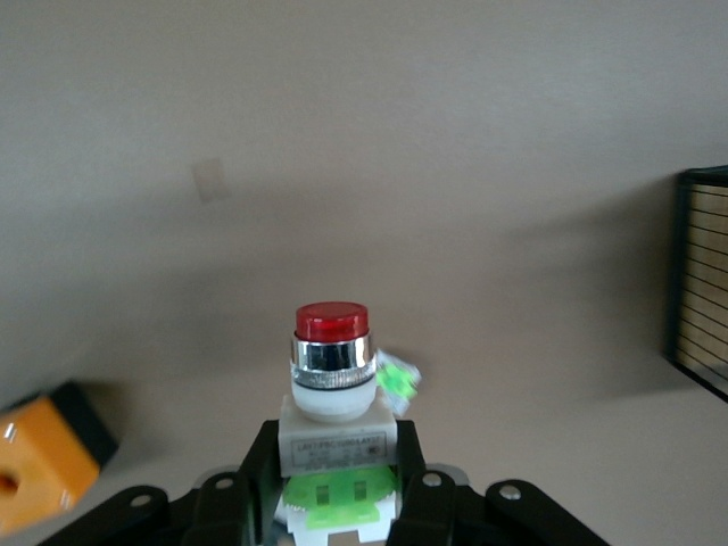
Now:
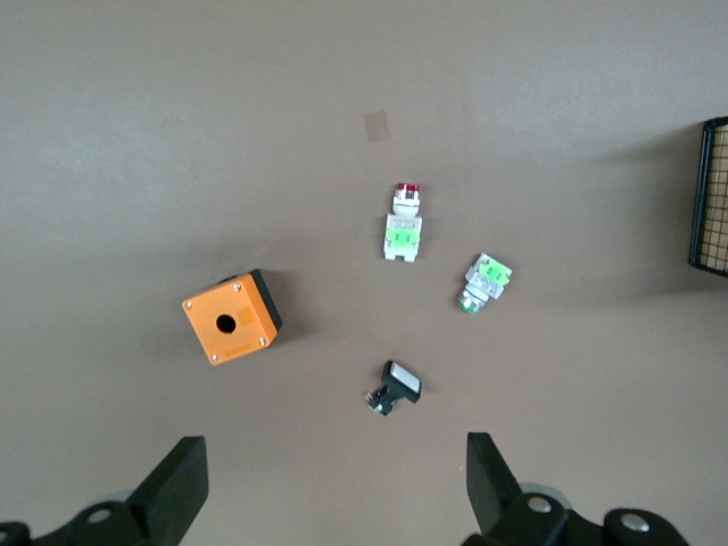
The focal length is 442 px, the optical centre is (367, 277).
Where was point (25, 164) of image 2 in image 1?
out of view
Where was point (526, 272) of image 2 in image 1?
[442, 368]
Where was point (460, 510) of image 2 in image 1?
out of view
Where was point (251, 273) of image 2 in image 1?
[55, 394]
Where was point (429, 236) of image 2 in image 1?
hidden
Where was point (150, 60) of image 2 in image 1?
out of view
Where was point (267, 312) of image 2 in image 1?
[80, 445]
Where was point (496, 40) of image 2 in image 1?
[375, 48]
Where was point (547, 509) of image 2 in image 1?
on the gripper
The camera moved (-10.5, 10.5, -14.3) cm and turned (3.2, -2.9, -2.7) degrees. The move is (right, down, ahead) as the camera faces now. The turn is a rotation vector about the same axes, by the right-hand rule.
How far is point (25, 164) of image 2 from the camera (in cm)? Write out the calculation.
Match in image 1: out of view, so can't triangulate
Estimated depth ≈ 49.8 cm
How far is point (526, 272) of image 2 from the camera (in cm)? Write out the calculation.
Match in image 1: (442, 368)
Lens distortion: small
With the camera's turn undone = (442, 368) rotated by (-3.2, 2.9, 2.7) degrees = (461, 399)
Parallax in y = 399 − 272 = 127 px
Pixels from centre = 399 − 277 = 122 px
Depth = (focal length × move down − pixels from centre × move ahead) ÷ parallax = (442 × 10.5 − 122 × (-14.3)) ÷ 127 = (4641 − (-1744.6)) ÷ 127 = 6385.6 ÷ 127 = 50.3 cm
